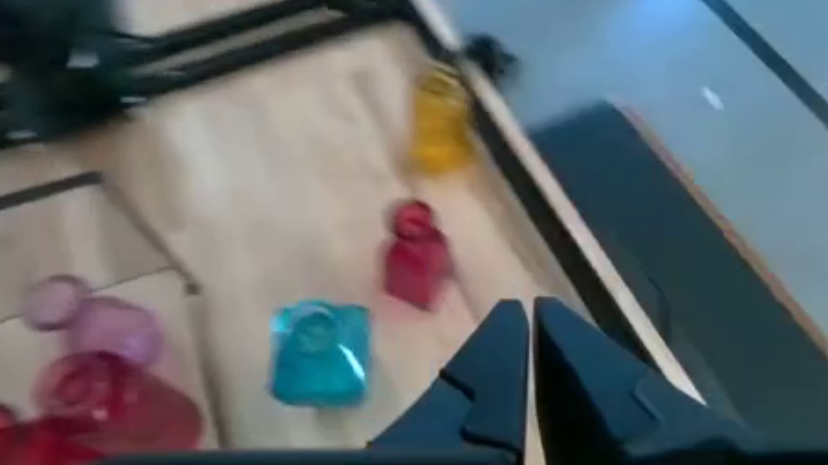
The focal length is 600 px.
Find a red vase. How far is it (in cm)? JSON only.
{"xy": [416, 268], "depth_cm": 48.3}
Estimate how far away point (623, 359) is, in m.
0.079
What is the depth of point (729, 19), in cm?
197.8
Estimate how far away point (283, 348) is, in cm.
39.5
